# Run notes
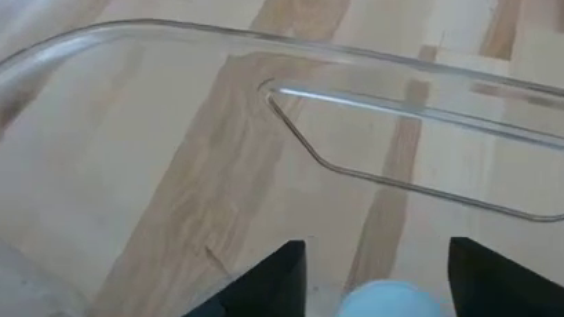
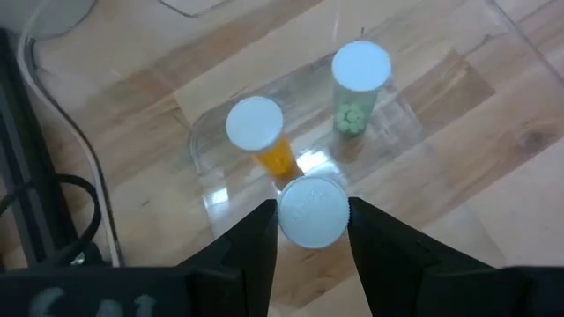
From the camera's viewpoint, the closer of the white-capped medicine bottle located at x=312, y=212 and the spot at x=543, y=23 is the white-capped medicine bottle located at x=312, y=212.
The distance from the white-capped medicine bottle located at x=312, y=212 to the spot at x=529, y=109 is 17.4 cm.
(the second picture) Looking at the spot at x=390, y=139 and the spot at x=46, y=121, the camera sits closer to the spot at x=390, y=139.
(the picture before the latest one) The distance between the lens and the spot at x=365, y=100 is 20.5 cm.
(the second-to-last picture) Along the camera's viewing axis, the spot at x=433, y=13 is 22.9 cm out.
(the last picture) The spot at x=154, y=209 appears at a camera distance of 19.4 cm.
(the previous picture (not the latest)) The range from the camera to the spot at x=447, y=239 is 16.5 cm.
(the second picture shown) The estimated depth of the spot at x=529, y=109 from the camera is 17.9 cm.
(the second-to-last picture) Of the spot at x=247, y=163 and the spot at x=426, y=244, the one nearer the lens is the spot at x=426, y=244.
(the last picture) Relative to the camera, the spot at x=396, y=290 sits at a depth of 6.7 cm.
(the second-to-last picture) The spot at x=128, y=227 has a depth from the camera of 18.9 cm.
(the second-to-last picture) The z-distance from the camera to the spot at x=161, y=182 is 19.9 cm.
